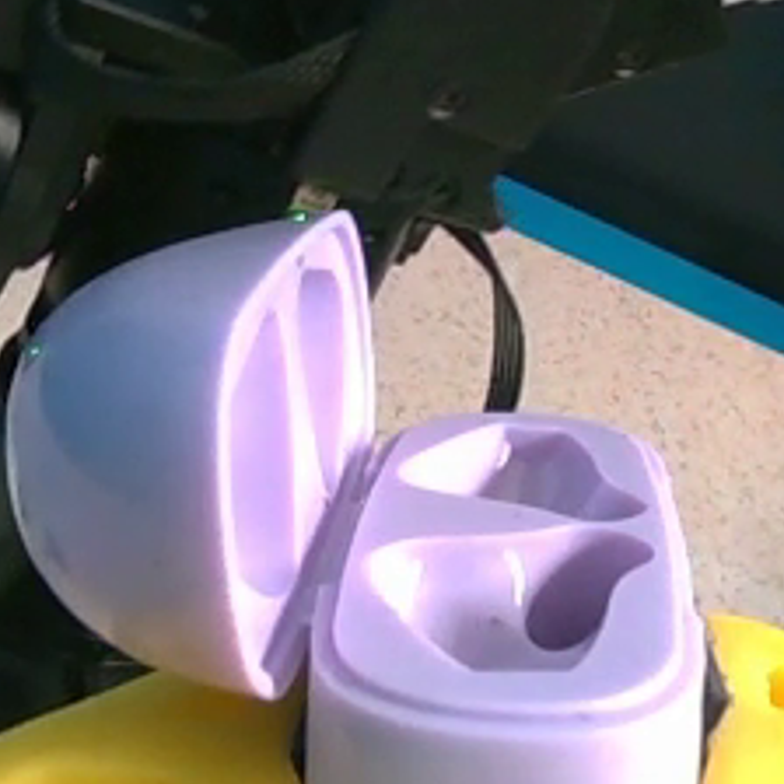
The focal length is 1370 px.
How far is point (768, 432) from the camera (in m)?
0.644
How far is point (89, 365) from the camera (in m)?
0.072
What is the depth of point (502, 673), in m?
0.065
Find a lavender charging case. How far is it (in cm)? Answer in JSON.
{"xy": [502, 771], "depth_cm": 6.1}
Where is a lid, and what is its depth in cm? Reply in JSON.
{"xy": [187, 474], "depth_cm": 6.7}
